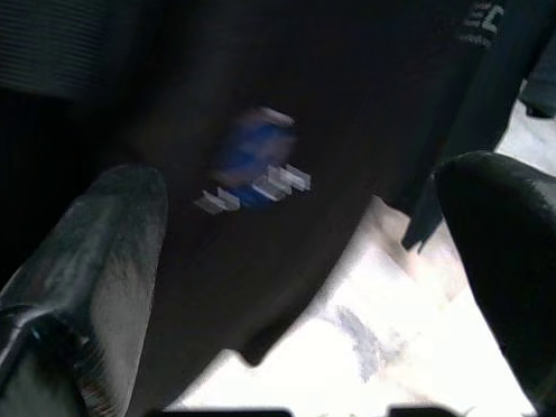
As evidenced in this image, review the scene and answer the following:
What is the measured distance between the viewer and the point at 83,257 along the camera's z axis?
0.06 m

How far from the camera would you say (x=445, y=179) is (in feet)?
0.33

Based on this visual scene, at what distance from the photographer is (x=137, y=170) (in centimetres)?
8.3

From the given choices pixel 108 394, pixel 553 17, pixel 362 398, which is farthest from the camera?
pixel 362 398

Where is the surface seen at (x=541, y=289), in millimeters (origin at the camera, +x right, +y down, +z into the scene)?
(40, 12, 70)

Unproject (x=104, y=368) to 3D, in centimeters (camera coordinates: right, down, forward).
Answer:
(-2.4, 2.2, 6.1)

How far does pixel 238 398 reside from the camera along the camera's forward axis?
769 mm

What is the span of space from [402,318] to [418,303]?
0.06m

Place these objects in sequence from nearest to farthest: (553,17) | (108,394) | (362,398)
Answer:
(108,394) → (553,17) → (362,398)

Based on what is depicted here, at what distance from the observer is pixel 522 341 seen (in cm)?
7.4

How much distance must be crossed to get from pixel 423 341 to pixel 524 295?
2.956ft

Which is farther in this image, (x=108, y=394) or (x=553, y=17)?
(x=553, y=17)

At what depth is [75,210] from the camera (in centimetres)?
6.8

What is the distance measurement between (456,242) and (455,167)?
0.052 ft

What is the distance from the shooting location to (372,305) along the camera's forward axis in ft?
3.10

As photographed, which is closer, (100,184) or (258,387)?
(100,184)

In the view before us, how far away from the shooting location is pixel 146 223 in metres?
0.08

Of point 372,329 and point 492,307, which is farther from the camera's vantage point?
point 372,329

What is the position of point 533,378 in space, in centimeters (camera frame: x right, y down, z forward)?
(4.0, 2.6, 7.1)

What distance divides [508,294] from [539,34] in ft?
2.15

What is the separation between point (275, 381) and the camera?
0.80m

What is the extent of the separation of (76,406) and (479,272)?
0.07 m

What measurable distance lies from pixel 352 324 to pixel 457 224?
85.2 cm
